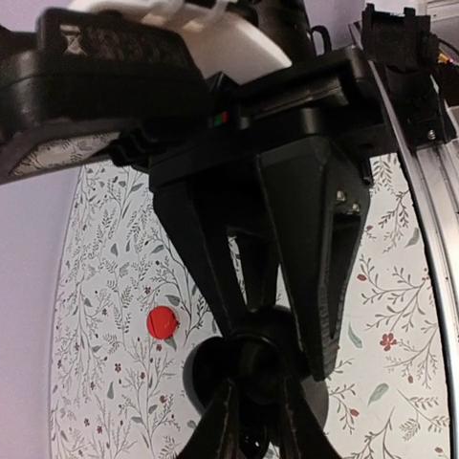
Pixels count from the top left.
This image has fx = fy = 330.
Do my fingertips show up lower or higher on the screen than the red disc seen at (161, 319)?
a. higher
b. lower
b.
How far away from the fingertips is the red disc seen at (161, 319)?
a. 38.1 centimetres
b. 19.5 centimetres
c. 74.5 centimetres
a.
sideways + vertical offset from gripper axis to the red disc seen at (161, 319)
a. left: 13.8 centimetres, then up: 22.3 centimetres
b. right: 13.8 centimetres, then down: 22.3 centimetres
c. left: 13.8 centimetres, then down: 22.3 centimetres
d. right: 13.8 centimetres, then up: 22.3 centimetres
c.
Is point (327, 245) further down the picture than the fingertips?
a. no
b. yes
a.
